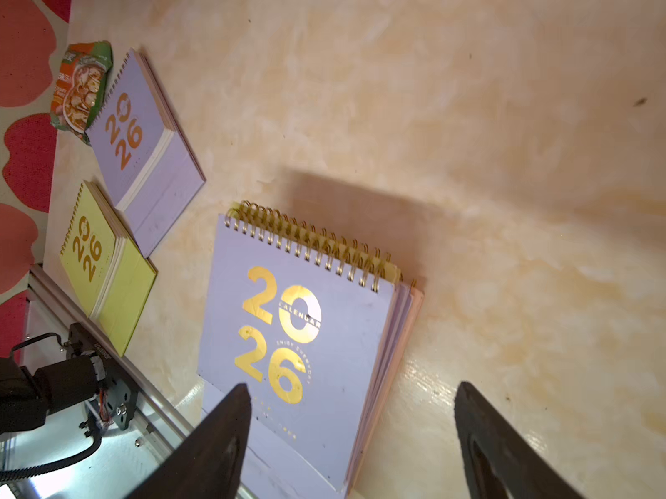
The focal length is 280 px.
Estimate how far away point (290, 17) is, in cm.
26.9
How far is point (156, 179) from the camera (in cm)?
36.5
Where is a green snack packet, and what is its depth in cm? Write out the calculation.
Position in the image: (78, 86)
Edges: (70, 131), (92, 42)
Apparent size = sqrt((92 - 70)^2 + (131 - 42)^2) = 92 px
Real size ≈ 13.4 cm
Distance = focal length * real size / apparent size = 280 * 13.4 / 92 = 40.8 cm
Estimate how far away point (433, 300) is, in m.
0.21
